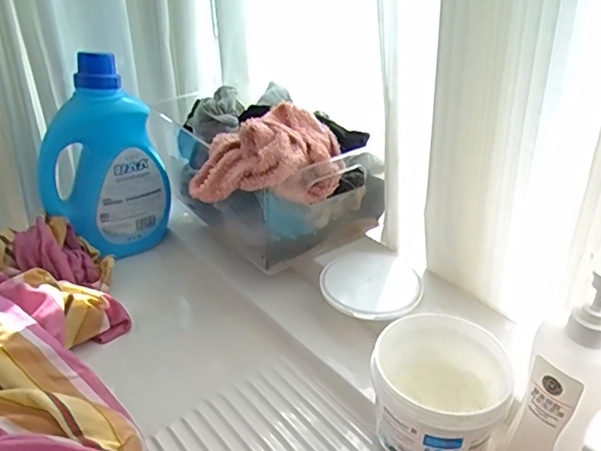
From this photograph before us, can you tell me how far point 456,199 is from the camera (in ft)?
1.963

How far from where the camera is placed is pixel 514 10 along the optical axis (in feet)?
1.527

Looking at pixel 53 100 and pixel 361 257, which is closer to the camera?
pixel 361 257

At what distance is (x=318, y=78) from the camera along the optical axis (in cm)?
99.8

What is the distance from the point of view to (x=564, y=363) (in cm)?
42.6

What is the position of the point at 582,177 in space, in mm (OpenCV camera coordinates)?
(253, -43, 493)

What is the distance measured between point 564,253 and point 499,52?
206 millimetres

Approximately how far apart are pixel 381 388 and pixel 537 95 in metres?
0.293

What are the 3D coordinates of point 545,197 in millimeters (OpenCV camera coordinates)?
(233, -26, 523)

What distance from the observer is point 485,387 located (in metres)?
0.552

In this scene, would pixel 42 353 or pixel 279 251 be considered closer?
pixel 42 353

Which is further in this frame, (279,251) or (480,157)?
(279,251)

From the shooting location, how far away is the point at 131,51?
2.730ft

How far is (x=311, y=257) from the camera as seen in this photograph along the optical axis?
71.4 centimetres

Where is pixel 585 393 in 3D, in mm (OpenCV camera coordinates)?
(218, 129, 422)

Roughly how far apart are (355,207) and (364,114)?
403 mm

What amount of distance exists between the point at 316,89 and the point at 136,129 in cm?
36.3

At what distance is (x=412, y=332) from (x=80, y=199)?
0.481 m

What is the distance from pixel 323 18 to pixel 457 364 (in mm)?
655

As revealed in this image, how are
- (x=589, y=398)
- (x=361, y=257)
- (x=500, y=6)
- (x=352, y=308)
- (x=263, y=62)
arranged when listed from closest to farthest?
(x=589, y=398) < (x=500, y=6) < (x=352, y=308) < (x=361, y=257) < (x=263, y=62)

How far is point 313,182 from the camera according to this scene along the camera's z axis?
0.651m

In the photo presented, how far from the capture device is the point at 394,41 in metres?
0.595

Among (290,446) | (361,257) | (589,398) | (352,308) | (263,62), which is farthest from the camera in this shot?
(263,62)
